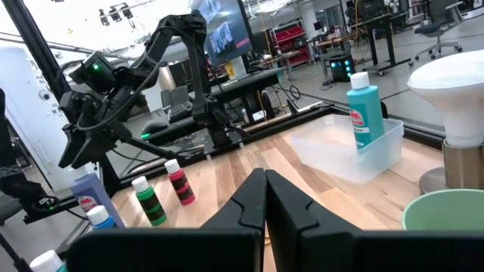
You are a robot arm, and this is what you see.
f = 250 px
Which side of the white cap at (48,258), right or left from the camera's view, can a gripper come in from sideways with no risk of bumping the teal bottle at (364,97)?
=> Left.
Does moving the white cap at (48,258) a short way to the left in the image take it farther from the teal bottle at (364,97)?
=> Yes.
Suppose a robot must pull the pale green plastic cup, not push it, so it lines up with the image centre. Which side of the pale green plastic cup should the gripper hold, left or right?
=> Left.
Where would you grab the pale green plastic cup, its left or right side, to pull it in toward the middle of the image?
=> Left.
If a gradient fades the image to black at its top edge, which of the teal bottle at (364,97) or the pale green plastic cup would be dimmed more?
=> The teal bottle.
